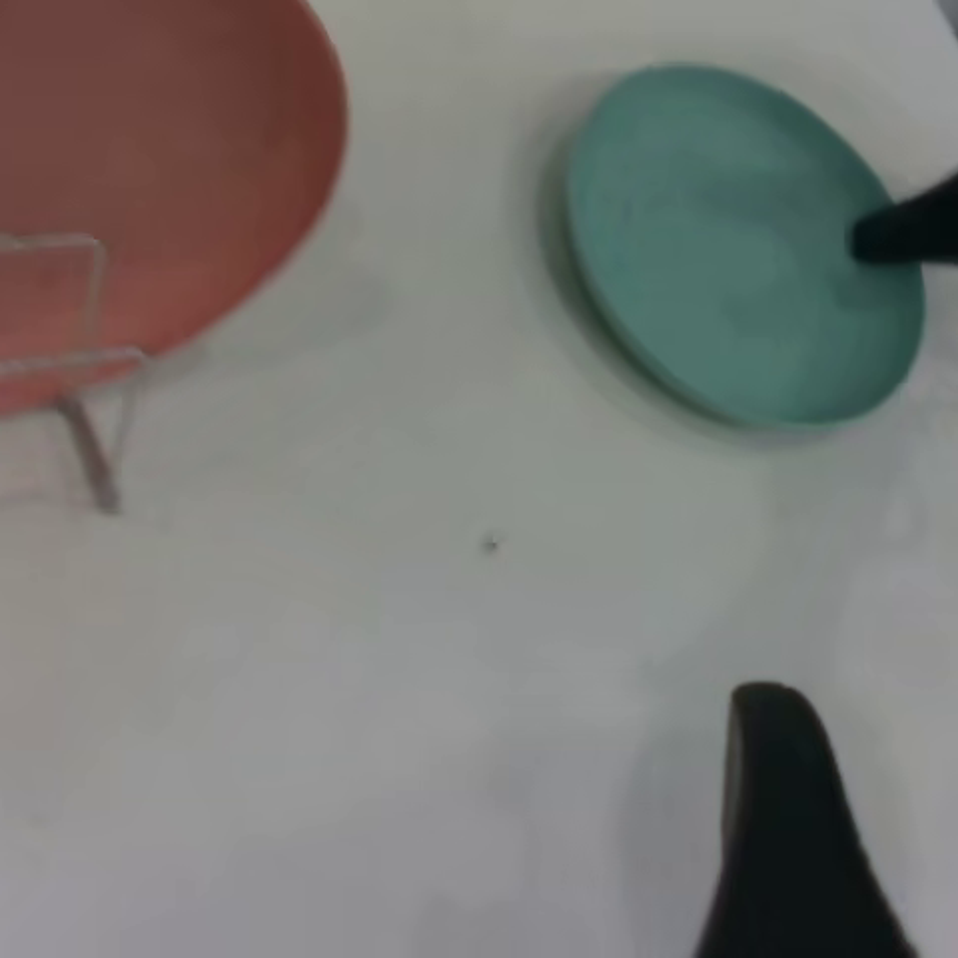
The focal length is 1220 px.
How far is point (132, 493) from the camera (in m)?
0.400
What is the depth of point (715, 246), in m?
0.592
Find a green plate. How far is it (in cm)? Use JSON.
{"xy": [713, 198], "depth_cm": 60.6}
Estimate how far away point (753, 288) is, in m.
0.593
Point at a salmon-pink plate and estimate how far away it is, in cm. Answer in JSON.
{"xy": [172, 130], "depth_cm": 35.0}
